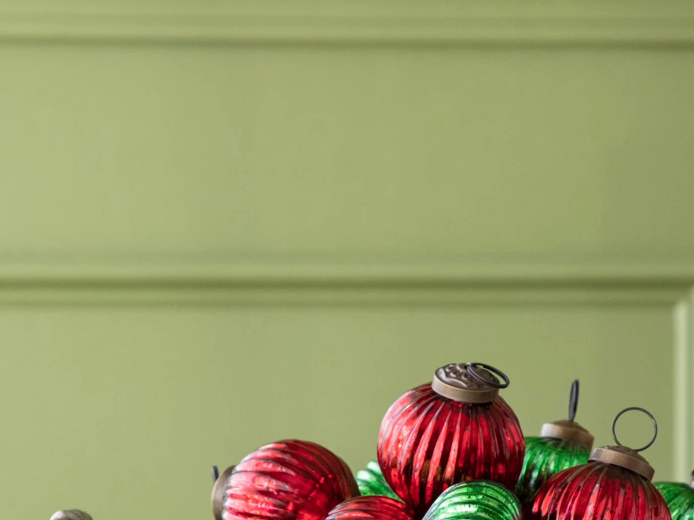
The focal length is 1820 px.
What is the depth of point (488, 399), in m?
0.905
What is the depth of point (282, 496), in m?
0.925
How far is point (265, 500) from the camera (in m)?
0.927
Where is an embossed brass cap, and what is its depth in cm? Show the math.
Position in the image: (468, 382)
Edges: (430, 381), (510, 382)
Size in the image = sqrt((510 - 430)^2 + (382 - 381)^2) = 80 px
Real size: about 4.0 cm
Depth = focal length * real size / size in the image = 1820 * 4.0 / 80 = 91.0 cm
